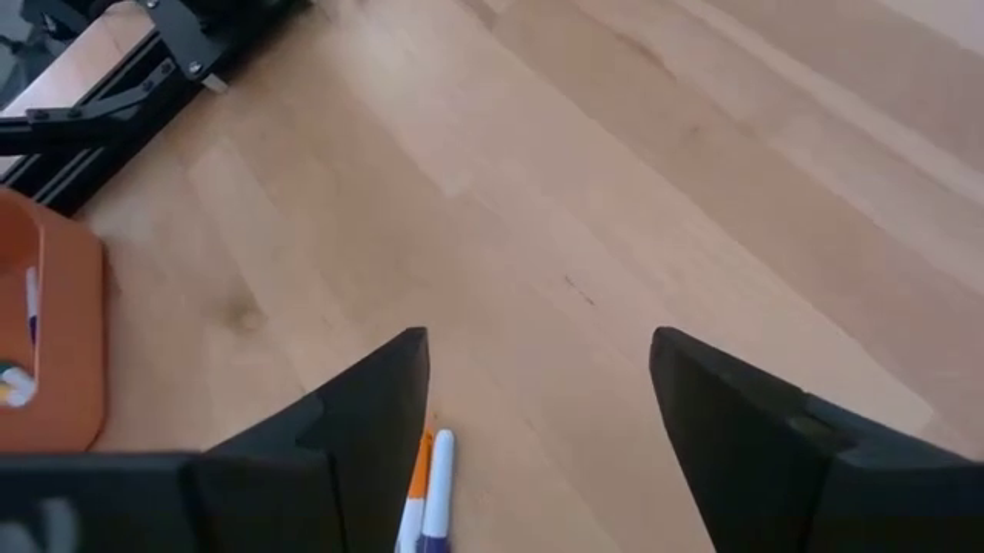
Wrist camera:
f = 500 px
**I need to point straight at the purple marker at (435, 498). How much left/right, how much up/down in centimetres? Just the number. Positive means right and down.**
(-3.7, 13.7)

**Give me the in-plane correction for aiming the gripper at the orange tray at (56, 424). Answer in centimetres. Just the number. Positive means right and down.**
(-28.0, 13.9)

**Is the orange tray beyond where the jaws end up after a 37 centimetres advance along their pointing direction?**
no

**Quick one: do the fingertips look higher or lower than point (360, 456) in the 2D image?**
higher

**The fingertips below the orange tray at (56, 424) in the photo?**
no

